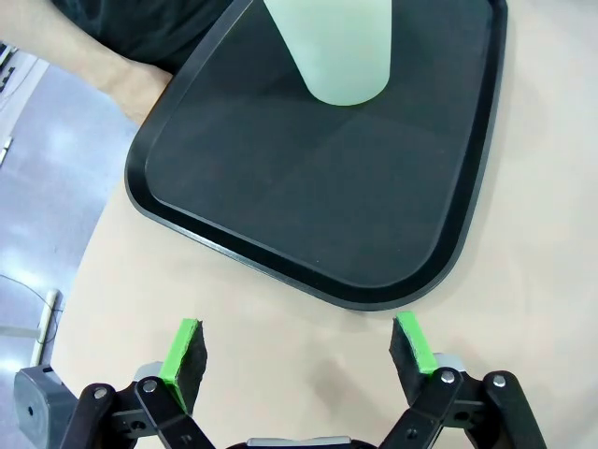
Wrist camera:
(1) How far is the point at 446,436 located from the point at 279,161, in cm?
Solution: Roughly 20.7cm.
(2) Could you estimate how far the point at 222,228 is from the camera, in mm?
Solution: Roughly 226mm.
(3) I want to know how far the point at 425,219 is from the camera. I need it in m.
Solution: Roughly 0.195m.
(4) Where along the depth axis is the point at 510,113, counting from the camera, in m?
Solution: Roughly 0.202m.
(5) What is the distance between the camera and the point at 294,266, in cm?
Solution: Roughly 20.5cm.
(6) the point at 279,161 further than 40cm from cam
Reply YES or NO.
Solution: NO.
